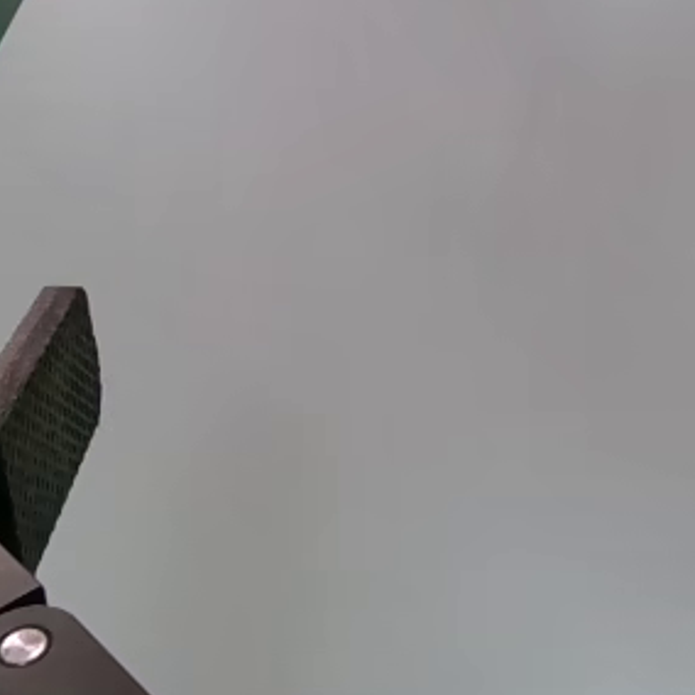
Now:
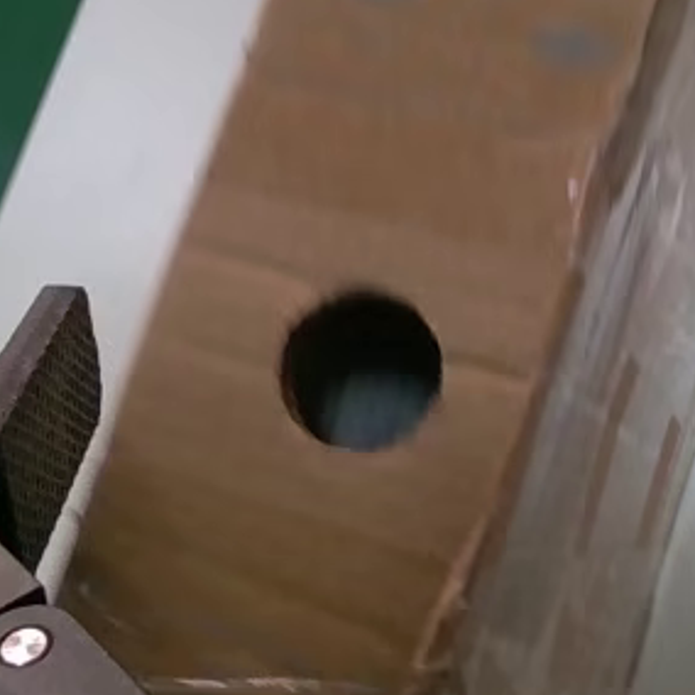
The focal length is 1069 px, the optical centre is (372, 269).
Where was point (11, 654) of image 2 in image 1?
on the gripper
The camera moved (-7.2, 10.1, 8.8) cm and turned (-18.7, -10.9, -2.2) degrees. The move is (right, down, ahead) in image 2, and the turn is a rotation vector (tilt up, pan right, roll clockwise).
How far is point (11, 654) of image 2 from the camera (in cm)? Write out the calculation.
Match in image 1: it moves with the camera, so can't triangulate
Depth by eye ≈ 8.5 cm
